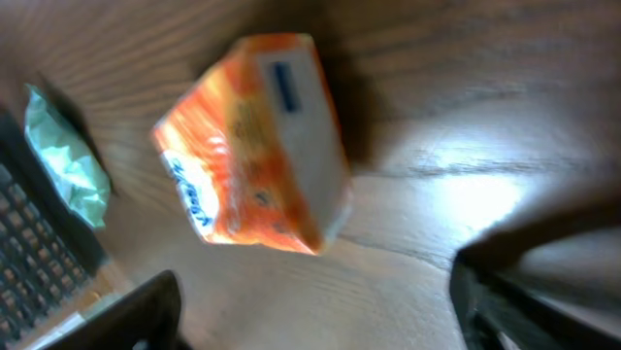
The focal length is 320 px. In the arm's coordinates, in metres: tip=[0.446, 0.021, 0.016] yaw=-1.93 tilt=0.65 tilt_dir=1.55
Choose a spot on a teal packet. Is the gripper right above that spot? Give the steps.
Teal packet: at (81, 181)
Going straight down, the gripper lands at: (358, 228)
Gap right in the image ≈ -0.263 m
Gap up in the image ≈ -0.087 m (measured parallel to the ground, though from here the point appears above the landing spot)
Image right, in the arm's axes = (cos(yaw), sin(yaw)) = (cos(-1.93), sin(-1.93)) = (-0.352, -0.936)
Image up, in the arm's axes = (-sin(yaw), cos(yaw)) = (0.936, -0.352)
Move = gap right × image right + gap up × image up = -0.263 × (-0.352, -0.936) + (-0.087) × (0.936, -0.352) = (0.011, 0.277) m
Target = tip + move = (0.446, 0.021) + (0.011, 0.277) = (0.457, 0.298) m
Length of the move = √(0.011² + 0.277²) = 0.277 m
Lined up (within 0.02 m)? 0.277 ≥ 0.02, so no
